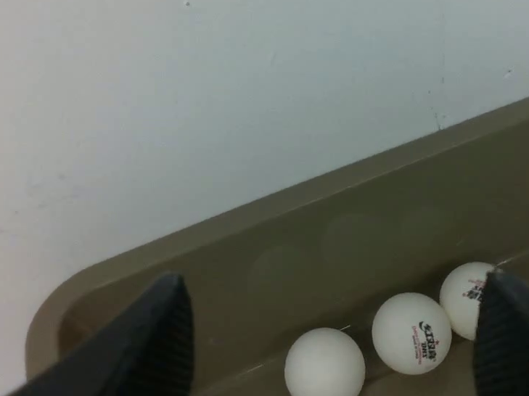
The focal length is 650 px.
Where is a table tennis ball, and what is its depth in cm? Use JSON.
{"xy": [412, 334], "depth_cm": 31.0}
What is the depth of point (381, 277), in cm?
33.9
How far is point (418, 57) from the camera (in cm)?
29.0
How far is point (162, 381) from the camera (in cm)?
9.9
